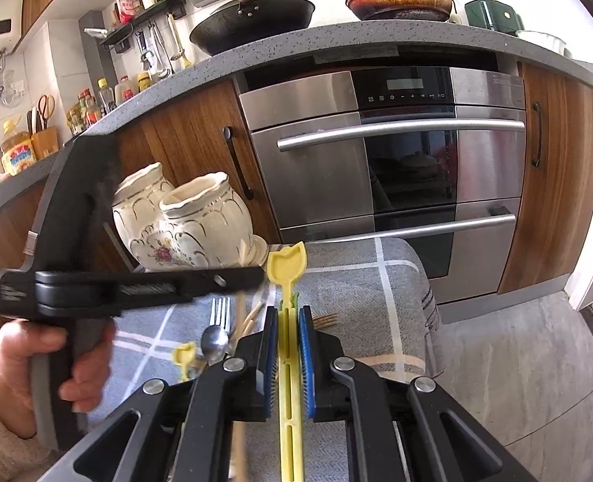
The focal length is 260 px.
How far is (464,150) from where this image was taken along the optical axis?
41.2 cm

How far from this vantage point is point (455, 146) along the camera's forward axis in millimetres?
411

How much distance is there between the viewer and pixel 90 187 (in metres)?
0.10

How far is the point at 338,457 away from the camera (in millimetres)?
118

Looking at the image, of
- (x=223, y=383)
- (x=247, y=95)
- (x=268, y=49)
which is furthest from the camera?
(x=247, y=95)

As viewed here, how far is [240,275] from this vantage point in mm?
171

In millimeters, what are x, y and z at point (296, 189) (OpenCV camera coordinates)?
(0, -100, 499)

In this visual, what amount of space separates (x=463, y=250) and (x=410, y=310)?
1.487 ft

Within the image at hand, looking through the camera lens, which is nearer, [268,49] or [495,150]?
[268,49]

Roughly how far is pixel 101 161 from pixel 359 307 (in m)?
0.23

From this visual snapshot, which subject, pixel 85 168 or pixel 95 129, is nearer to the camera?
pixel 85 168

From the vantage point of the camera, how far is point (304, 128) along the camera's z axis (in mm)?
431

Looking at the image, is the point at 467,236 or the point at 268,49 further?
the point at 467,236

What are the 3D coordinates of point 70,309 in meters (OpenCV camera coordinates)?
(-0.101, 0.030, 0.079)

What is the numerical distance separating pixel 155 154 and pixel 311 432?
55.2 centimetres

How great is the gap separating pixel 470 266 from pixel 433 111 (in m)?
0.40

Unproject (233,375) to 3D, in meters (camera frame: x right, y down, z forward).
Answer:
(-0.019, 0.041, 0.070)

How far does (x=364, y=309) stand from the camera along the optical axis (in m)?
0.22

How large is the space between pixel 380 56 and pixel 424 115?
17.2 centimetres

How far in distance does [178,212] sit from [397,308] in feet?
0.72

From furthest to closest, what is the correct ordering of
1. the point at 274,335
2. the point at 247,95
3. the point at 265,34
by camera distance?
the point at 265,34
the point at 247,95
the point at 274,335

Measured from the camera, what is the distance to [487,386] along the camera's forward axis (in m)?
0.48

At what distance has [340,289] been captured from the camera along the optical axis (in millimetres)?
249
